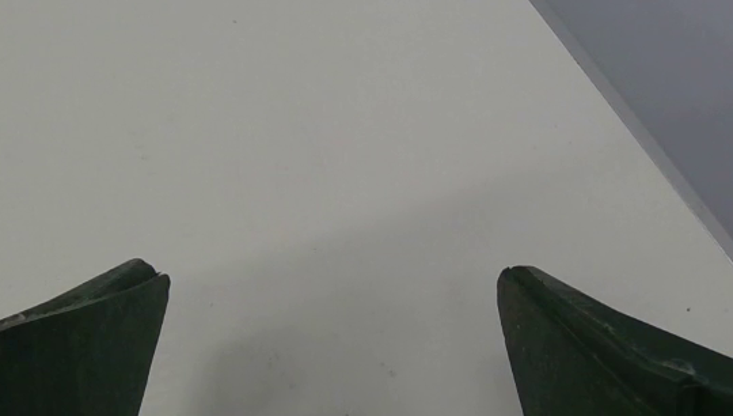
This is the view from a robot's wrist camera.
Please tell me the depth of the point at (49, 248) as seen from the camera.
The point at (49, 248) sits about 21.2 centimetres away.
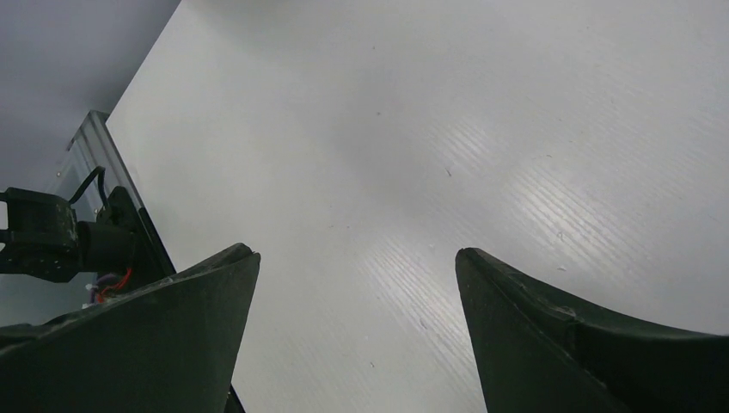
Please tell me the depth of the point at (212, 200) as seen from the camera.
The point at (212, 200) sits about 44.3 centimetres away.
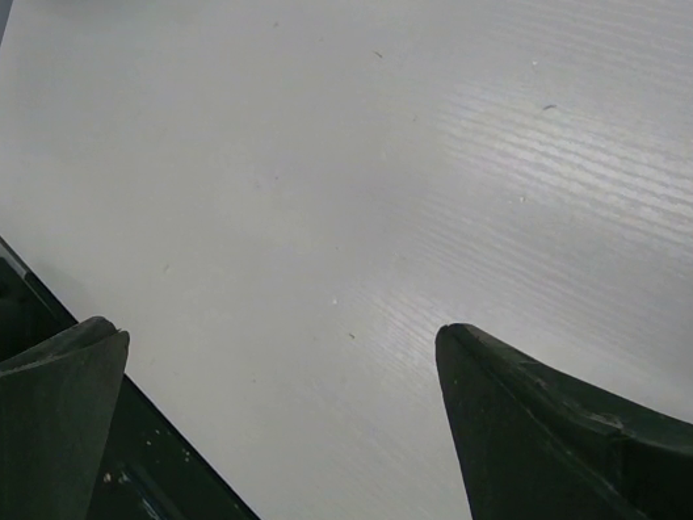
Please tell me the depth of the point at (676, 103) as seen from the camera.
The point at (676, 103) sits about 26.1 centimetres away.
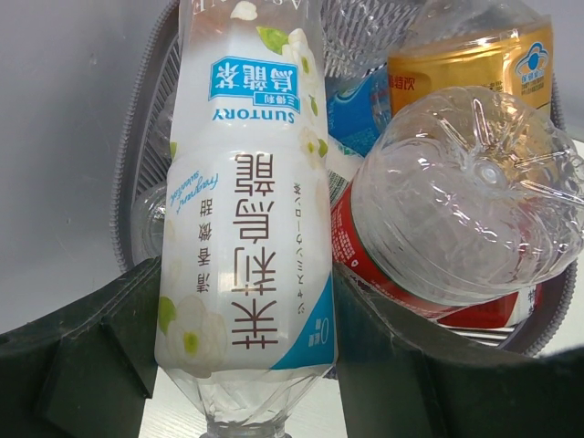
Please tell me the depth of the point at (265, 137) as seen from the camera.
The point at (265, 137) sits about 12.6 centimetres away.
